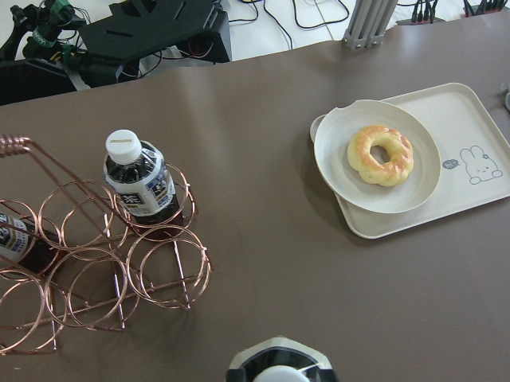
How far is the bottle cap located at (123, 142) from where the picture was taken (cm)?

35.0

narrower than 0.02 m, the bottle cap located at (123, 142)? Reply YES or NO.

NO

